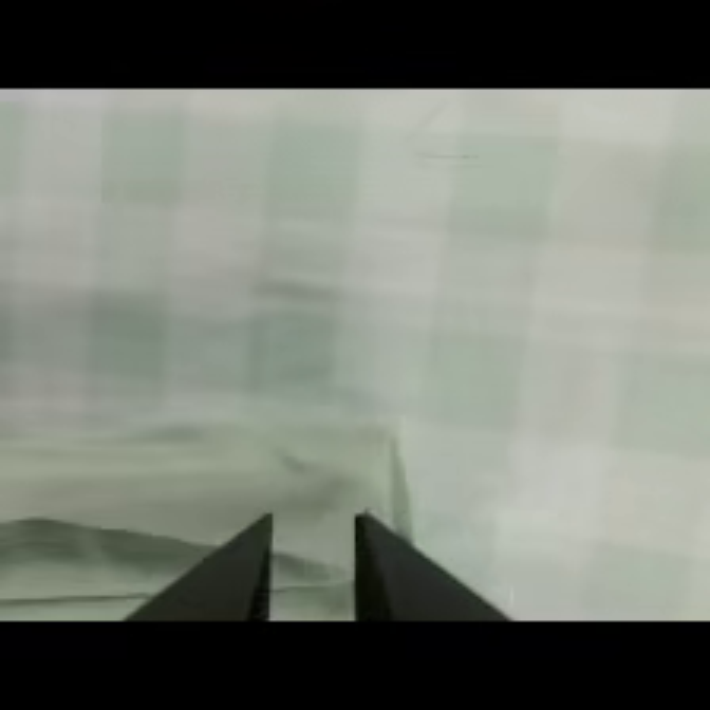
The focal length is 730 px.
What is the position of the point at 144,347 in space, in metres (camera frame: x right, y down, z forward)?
(-0.076, -0.023, 0.338)

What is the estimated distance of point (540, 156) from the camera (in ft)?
0.965

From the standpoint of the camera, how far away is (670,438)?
0.293 m

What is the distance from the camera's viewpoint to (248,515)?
0.326m

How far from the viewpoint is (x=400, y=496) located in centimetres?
31.9

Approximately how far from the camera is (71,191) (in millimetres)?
338

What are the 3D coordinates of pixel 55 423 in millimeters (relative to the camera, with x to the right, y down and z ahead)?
(-121, 13, 349)

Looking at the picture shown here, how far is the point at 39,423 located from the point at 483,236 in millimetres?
223

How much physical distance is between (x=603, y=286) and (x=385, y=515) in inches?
5.19

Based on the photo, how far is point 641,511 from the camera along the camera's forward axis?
0.298 meters

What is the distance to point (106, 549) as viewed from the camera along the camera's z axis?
0.335 meters

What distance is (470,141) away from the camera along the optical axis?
29.9 centimetres

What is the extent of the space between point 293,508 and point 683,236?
19.4cm

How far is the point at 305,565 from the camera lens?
1.064 ft

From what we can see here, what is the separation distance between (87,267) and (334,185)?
12.2 centimetres

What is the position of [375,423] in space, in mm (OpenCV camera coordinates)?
(30, 12, 319)

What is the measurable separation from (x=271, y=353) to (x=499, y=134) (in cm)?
13.2

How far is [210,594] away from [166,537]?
7.73 inches
